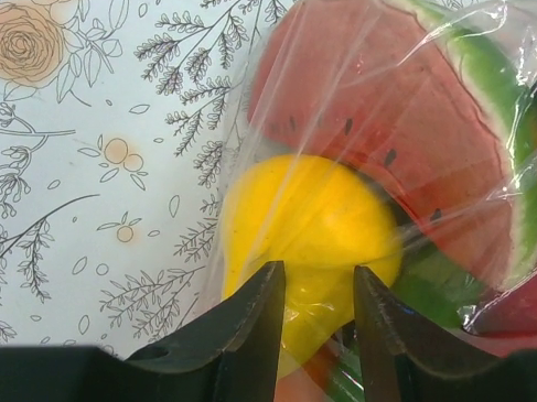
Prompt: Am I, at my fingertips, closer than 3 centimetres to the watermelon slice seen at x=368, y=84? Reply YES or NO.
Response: NO

